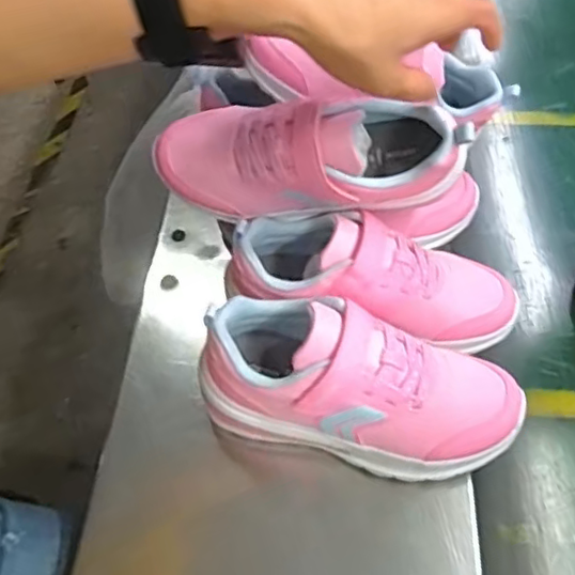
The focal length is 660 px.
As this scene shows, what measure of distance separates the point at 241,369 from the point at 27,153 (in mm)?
1577

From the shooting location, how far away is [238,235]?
493mm

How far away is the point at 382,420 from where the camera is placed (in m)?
0.453

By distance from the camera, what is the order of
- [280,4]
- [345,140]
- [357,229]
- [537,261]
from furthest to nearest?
[537,261] → [357,229] → [345,140] → [280,4]

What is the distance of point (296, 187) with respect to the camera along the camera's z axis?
0.465 m

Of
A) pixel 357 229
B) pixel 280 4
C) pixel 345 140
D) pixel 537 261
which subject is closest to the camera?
pixel 280 4

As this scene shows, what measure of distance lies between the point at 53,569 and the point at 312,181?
326 mm

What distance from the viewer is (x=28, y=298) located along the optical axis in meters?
1.544

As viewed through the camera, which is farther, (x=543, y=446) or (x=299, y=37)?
(x=543, y=446)

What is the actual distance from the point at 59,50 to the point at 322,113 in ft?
0.584

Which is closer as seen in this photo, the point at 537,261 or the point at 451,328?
the point at 451,328

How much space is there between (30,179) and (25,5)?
5.175 feet

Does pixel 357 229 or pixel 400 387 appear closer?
pixel 400 387

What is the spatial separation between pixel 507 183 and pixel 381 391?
336mm

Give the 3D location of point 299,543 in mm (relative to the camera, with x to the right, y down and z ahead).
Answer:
(11, 179, 490)

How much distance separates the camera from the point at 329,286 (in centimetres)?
48.7

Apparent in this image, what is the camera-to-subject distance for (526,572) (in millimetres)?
476

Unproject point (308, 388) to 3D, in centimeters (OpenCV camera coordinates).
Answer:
(1.5, 6.5, 44.1)

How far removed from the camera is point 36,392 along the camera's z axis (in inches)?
55.73

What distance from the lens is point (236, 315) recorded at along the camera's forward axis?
1.560 ft

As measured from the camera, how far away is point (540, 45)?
0.829 m

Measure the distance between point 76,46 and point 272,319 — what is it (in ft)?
0.819

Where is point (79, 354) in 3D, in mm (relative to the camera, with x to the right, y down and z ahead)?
(-428, 133, 1454)
